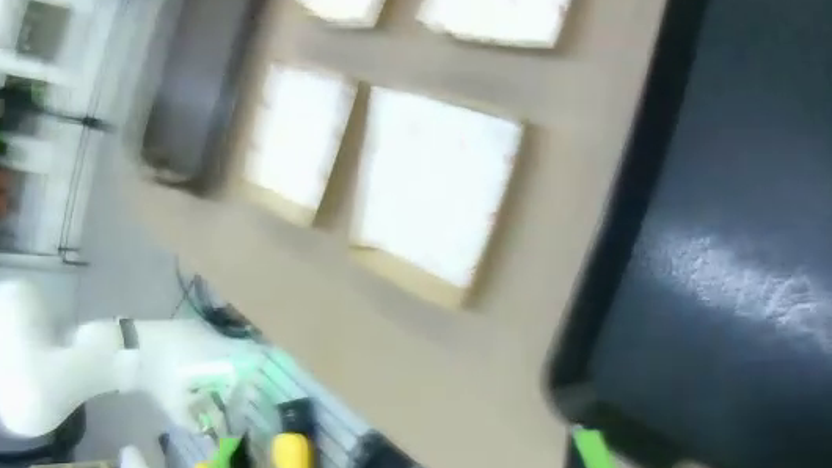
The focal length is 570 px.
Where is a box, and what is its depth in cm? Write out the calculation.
Position in the image: (435, 187)
Edges: (401, 287), (450, 104)
Size in pixels = √((450 − 401)² + (287 − 104)²) = 189 px
True size ≈ 15.0 cm
Depth = focal length × true size / size in pixels = 570 × 15.0 / 189 = 45.2 cm
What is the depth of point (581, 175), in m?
0.368
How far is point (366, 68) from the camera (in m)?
0.513
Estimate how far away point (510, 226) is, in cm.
40.5
